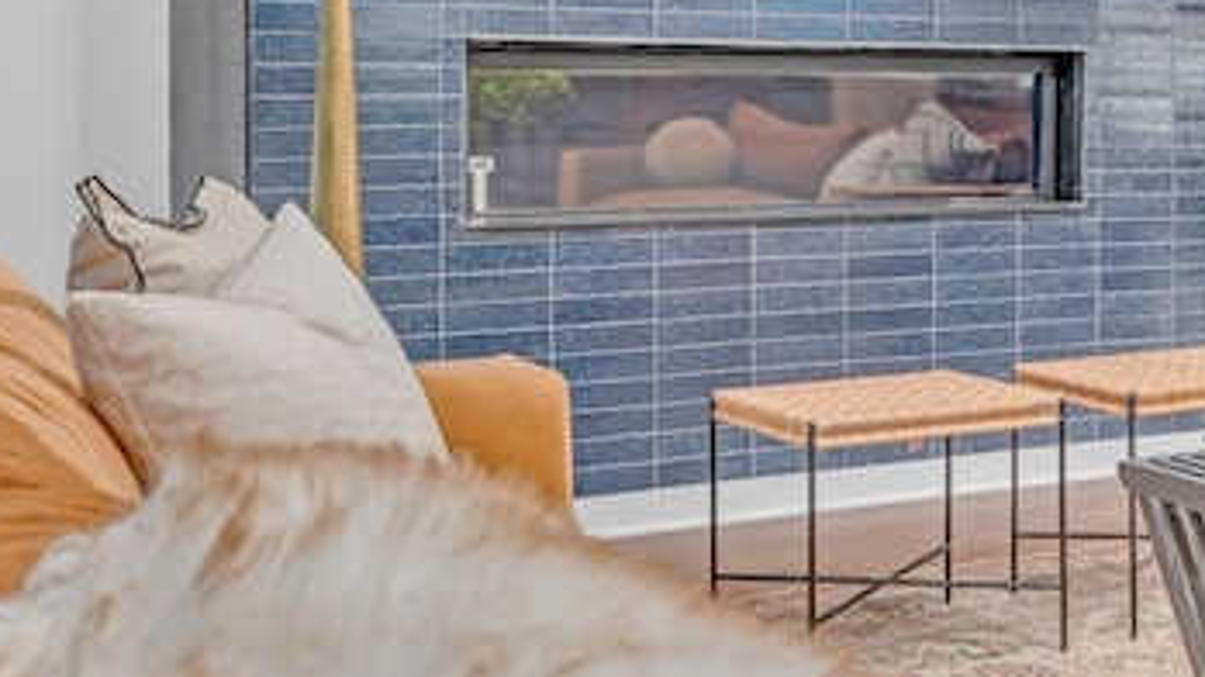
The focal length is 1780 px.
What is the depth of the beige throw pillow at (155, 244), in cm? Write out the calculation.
Endpoints: (74, 230), (265, 236)
Actual size ≈ 21.5 cm
Size in the image = √((265 - 74)² + (236 - 230)²) = 191 px
Distance from the camera = focal length × actual size / size in the image = 1780 × 21.5 / 191 = 200.4 cm
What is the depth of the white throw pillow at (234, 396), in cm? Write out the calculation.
Endpoints: (82, 385), (421, 385)
Actual size ≈ 31.0 cm
Size in the image = 421 - 82 = 339 px
Distance from the camera = focal length × actual size / size in the image = 1780 × 31.0 / 339 = 162.8 cm
